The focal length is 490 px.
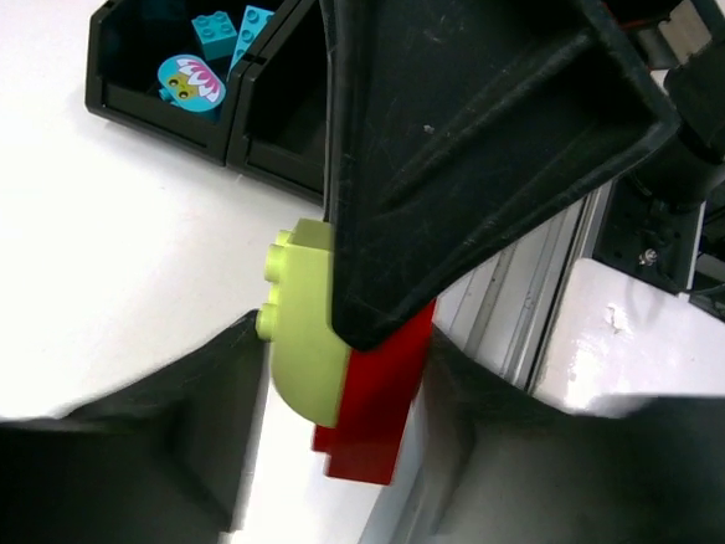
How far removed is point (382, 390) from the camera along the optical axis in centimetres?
12.3

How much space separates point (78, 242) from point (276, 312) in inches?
11.42

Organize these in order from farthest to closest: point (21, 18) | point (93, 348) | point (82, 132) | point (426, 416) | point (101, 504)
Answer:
point (21, 18) > point (82, 132) > point (93, 348) > point (426, 416) > point (101, 504)

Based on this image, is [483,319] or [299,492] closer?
[299,492]

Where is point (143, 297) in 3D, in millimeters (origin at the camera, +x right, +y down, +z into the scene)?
(-150, 17, 332)

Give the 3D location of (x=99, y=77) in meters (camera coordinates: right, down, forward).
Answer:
(-0.190, -0.141, 0.350)

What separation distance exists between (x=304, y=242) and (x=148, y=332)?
24.7cm

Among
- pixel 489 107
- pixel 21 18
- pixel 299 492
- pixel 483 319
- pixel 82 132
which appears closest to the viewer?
pixel 489 107

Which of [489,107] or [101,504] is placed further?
[489,107]

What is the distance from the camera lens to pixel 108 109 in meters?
0.36

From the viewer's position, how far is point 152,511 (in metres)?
0.07

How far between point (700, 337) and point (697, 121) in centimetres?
15.4

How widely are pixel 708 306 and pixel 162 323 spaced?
403mm

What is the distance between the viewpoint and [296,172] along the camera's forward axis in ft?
1.12

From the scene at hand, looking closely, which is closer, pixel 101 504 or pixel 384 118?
pixel 101 504

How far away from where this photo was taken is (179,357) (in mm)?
318

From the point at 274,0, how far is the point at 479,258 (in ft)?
1.32

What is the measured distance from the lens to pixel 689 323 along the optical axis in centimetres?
35.7

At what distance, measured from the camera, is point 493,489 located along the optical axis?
0.195ft

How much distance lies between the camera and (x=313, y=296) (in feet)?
0.38

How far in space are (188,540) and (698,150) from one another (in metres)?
0.39

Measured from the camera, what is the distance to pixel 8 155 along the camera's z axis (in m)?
0.37

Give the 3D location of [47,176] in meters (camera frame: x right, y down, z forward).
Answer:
(-0.239, -0.072, 0.366)
